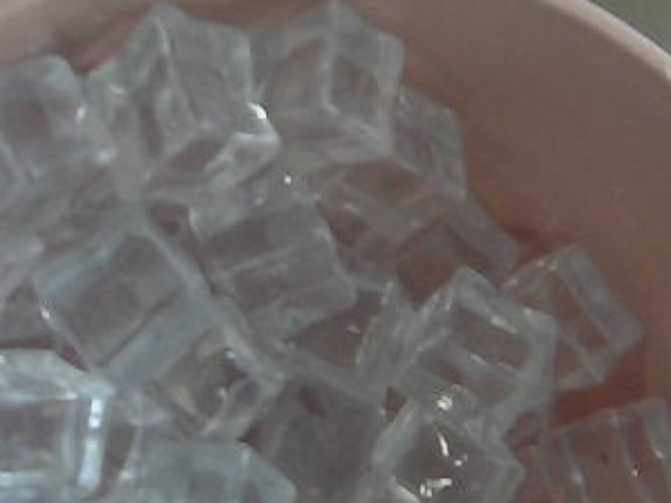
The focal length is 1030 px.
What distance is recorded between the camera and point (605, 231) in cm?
21.1

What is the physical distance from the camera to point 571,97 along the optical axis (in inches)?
7.24

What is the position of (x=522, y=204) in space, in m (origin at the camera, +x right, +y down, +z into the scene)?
(0.039, -0.010, 0.219)

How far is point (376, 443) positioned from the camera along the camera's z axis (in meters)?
0.21

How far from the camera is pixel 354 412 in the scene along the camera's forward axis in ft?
0.69

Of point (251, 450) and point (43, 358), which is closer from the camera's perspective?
point (43, 358)

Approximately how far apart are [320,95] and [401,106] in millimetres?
23

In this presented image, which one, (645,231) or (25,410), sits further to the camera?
(645,231)

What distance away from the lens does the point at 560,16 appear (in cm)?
16.4

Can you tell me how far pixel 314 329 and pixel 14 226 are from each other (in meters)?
0.06

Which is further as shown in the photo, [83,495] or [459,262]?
[459,262]

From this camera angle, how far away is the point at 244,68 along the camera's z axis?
0.555 ft

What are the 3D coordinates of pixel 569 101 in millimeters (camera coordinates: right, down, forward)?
(41, -27, 185)

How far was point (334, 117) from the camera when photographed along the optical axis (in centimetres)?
17.3

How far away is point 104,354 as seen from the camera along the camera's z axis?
18.3 cm

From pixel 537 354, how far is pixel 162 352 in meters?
0.08

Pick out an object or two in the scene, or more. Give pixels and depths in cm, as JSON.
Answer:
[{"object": "ice", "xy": [244, 323], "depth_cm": 19.7}]

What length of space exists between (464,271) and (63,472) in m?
0.09
